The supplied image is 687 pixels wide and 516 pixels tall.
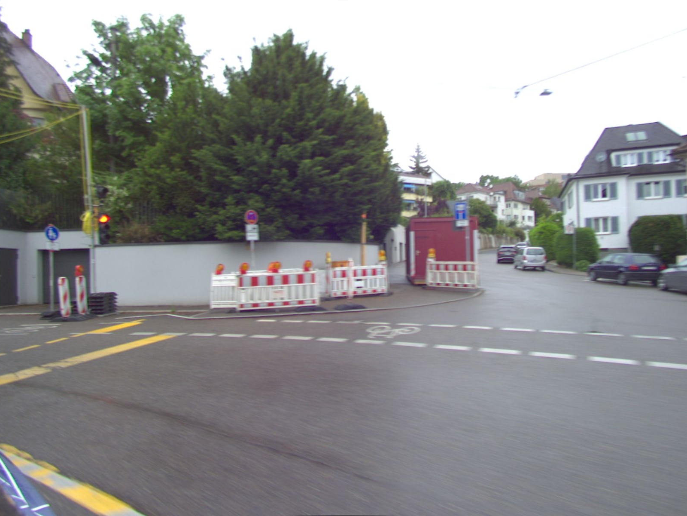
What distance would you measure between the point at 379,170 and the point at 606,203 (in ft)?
97.8

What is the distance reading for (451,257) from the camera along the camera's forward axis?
19235 millimetres

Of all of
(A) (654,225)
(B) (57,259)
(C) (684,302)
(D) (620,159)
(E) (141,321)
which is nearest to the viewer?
(E) (141,321)

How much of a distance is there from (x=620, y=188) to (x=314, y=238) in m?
32.8

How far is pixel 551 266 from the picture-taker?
33873 millimetres

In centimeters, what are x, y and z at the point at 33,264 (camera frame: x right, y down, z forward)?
(-1203, 26, 1666)

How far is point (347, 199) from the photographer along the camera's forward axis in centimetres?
1516

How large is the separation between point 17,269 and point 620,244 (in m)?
41.0

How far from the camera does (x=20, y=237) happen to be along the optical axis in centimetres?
1643

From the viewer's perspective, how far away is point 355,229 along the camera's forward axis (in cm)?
1651

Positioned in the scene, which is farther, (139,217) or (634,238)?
(634,238)

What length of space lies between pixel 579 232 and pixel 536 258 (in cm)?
357

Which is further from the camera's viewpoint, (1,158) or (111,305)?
(1,158)

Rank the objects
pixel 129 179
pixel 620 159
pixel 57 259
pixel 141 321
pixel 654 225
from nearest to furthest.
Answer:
1. pixel 141 321
2. pixel 129 179
3. pixel 57 259
4. pixel 654 225
5. pixel 620 159

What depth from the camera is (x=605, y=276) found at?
67.9 ft

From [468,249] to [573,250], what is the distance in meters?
15.8

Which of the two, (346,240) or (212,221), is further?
(346,240)

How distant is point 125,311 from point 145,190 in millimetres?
4240

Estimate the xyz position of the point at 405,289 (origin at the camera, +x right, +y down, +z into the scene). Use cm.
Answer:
(255, 128, 1777)

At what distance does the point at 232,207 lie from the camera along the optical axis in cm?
1355

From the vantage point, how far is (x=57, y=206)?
17.4 m

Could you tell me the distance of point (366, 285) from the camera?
1518cm

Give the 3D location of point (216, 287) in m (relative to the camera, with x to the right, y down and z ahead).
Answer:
(-4.28, 0.98, 14.44)
